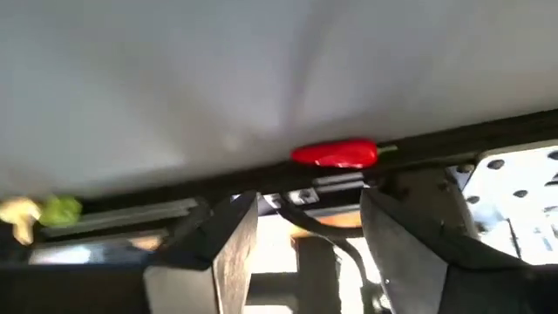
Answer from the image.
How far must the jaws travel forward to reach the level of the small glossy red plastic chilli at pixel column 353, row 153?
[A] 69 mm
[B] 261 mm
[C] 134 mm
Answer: [A]
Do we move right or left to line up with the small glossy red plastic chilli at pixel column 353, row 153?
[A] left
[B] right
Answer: [B]
